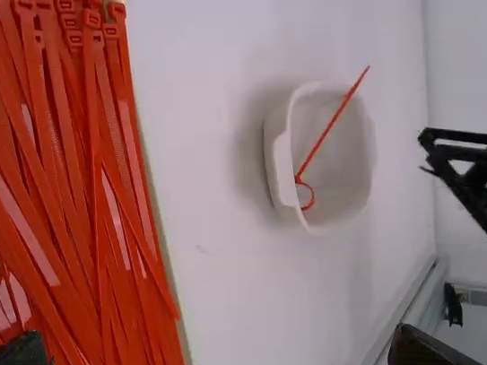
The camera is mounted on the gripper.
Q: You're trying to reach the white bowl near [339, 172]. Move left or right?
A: Measured against the claw, the white bowl near [339, 172] lies right.
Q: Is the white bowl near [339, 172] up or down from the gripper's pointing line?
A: To aim directly at the white bowl near [339, 172], the end effector must shift, in its own frame, down.
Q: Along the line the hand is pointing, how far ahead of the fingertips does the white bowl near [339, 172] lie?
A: Along the gripper's pointing direction, the white bowl near [339, 172] lies ahead of the fingertips by 354 mm.
